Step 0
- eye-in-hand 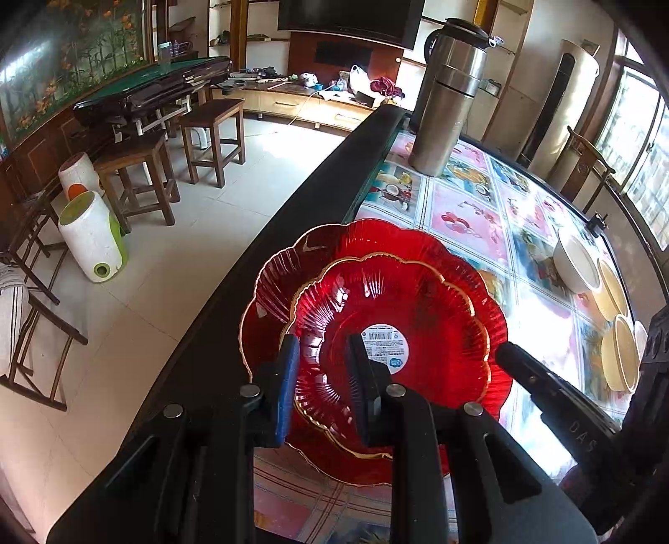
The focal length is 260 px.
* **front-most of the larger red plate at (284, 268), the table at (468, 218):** The larger red plate.
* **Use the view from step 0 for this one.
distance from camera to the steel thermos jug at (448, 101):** 26.8 cm.
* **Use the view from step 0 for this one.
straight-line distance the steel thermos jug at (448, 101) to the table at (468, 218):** 17.3 cm.
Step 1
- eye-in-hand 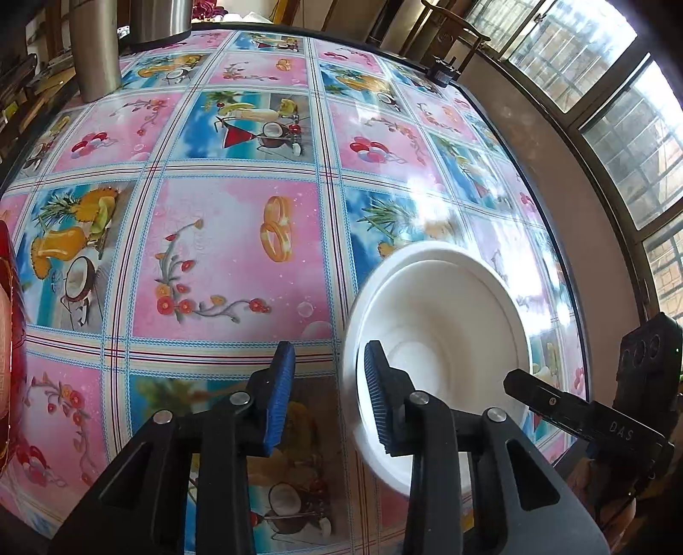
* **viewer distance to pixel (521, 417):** 12.2 cm.
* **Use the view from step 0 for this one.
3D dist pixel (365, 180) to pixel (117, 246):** 120.5 cm.
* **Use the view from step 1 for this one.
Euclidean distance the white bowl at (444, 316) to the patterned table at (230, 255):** 14.8 cm.
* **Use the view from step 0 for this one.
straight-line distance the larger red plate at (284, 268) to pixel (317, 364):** 7.0 cm.
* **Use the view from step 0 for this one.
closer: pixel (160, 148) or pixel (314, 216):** Pixel (314, 216).
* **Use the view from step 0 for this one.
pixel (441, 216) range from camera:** 31.0 cm.
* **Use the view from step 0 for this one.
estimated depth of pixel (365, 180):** 32.9 cm.
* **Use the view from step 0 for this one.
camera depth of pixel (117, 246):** 94.8 cm.
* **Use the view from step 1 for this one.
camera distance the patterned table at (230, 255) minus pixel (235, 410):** 9.2 cm.
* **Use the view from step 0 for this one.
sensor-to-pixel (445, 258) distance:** 20.9 cm.
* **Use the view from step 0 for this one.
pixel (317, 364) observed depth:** 16.8 cm.
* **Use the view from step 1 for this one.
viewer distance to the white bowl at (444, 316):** 16.8 cm.
